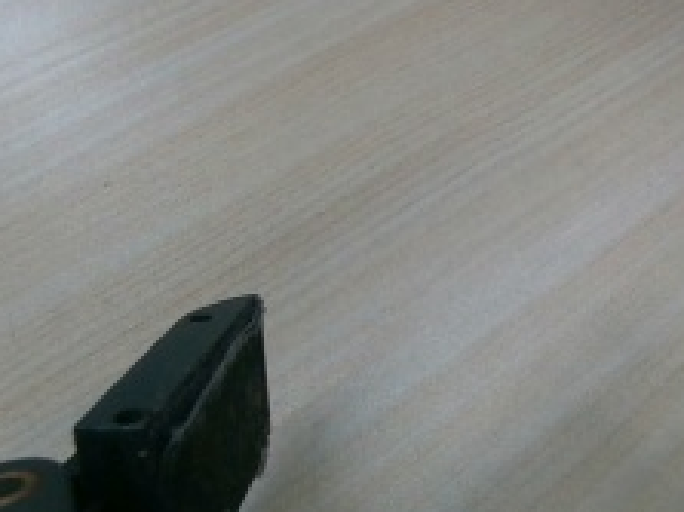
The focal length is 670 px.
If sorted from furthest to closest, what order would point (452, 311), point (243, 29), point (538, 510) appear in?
point (243, 29) → point (452, 311) → point (538, 510)

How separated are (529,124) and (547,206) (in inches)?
0.91

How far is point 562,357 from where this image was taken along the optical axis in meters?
0.12

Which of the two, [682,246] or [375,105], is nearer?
[682,246]

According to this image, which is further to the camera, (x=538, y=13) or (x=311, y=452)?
(x=538, y=13)

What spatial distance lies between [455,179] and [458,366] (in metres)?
0.04

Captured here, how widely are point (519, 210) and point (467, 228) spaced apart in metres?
0.01

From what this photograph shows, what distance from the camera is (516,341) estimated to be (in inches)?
4.87

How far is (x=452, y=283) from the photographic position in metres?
0.13

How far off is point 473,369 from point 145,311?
64 millimetres

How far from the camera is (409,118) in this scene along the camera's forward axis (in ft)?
0.51

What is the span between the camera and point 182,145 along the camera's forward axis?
15.6 cm

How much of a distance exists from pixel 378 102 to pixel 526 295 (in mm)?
59

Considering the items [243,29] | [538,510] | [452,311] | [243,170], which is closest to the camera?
[538,510]

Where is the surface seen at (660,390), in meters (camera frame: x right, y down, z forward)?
(0.059, 0.025, 0.116)

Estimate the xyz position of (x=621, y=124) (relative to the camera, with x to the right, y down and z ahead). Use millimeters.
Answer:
(65, -31, 148)

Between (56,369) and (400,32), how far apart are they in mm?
110

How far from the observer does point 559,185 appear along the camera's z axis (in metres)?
0.14

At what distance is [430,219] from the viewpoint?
0.458ft

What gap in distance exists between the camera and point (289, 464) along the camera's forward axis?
0.12 m

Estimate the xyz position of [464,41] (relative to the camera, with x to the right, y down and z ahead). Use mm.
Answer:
(31, -53, 166)

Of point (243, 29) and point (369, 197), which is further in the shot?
point (243, 29)

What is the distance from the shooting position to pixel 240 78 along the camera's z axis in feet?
0.54
